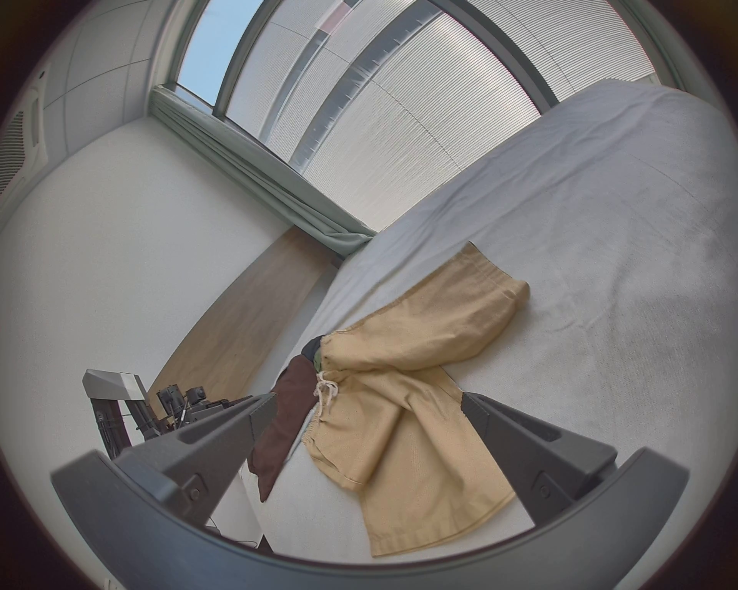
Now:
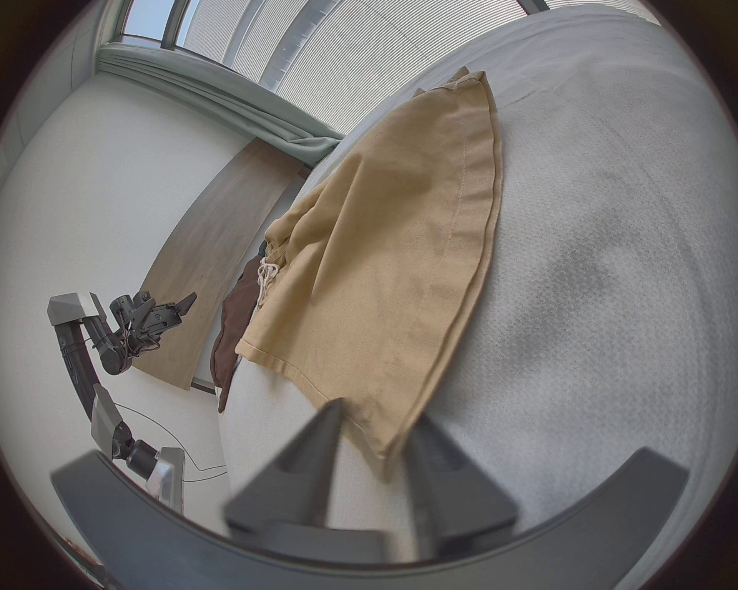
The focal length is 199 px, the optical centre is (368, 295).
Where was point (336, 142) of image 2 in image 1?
[368, 239]
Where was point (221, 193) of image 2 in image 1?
[261, 276]
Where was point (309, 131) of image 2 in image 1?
[344, 227]
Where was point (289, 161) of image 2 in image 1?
[324, 251]
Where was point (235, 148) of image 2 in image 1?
[275, 232]
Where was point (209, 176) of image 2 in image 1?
[250, 257]
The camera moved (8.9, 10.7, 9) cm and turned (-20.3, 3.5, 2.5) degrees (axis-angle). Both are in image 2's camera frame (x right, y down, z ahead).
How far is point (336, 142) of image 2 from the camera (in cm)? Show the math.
Match in image 1: (368, 239)
Lens distortion: too large to triangulate
Depth: about 98.7 cm
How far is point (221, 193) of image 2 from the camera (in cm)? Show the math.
Match in image 1: (261, 276)
Lens distortion: too large to triangulate
Depth: about 85.7 cm
